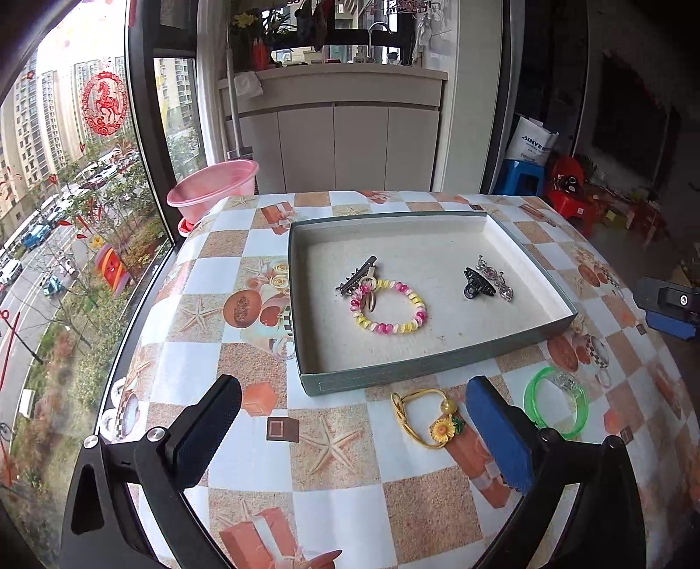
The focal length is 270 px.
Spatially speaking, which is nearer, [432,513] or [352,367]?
[432,513]

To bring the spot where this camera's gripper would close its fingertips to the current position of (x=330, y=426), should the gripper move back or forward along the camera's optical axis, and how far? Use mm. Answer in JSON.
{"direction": "forward", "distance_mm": 56}

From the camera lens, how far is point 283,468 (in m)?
0.159

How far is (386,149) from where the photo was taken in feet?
4.325

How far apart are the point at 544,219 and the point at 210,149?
1.490 meters

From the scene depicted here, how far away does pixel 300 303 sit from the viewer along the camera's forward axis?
0.259m

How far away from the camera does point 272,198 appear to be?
439 millimetres

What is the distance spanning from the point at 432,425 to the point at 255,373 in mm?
149

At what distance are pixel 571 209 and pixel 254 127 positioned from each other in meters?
2.016

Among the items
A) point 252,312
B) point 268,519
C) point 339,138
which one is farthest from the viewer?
point 339,138

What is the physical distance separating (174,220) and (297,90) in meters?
0.854

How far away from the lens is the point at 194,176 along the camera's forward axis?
93.2cm

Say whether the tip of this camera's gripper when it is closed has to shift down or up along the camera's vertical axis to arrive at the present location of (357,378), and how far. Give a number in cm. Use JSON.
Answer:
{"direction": "down", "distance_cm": 2.2}

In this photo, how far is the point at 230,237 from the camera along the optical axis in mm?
346

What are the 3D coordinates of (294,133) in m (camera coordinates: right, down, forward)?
(-0.306, -0.865, 1.194)

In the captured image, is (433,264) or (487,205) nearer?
(433,264)

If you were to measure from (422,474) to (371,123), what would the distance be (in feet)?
4.848

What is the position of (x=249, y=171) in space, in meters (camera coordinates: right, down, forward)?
(-0.415, -0.513, 0.941)

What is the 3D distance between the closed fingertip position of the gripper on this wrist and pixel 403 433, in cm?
9.2

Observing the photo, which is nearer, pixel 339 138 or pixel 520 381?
pixel 520 381

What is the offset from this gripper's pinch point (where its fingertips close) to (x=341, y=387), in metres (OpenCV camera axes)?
(-0.009, 0.032, 0.067)

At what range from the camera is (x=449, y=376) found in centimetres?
21.5

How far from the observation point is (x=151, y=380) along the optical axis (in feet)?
0.616

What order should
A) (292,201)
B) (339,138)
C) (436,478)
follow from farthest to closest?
(339,138), (292,201), (436,478)

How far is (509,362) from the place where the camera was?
22.2 cm

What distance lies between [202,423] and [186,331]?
0.196 meters

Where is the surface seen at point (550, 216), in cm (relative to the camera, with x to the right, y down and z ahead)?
(42.9, -18.1, 45.2)
